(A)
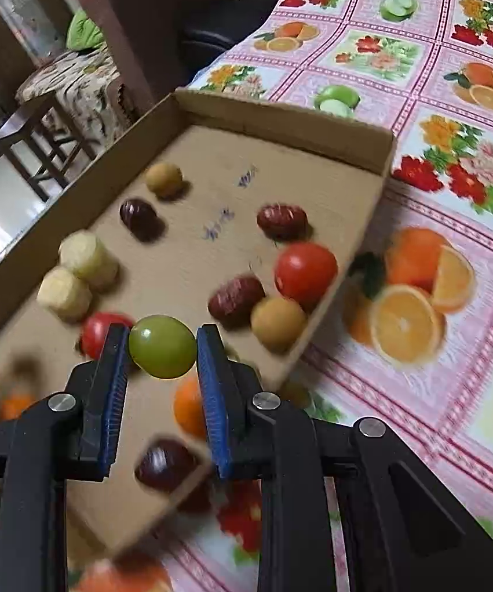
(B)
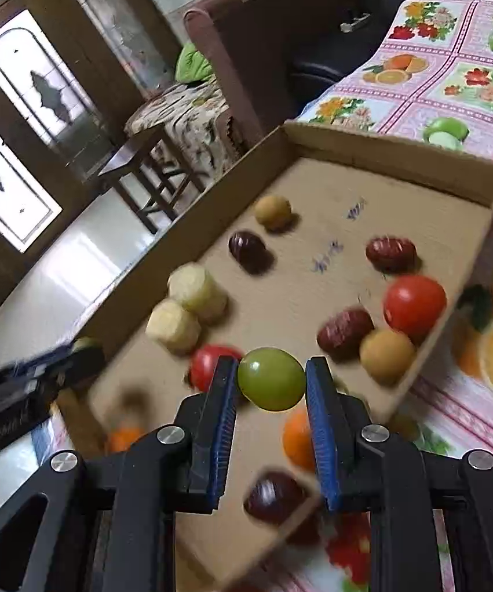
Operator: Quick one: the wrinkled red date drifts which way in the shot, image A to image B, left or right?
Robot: right
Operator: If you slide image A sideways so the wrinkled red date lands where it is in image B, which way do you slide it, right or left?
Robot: right
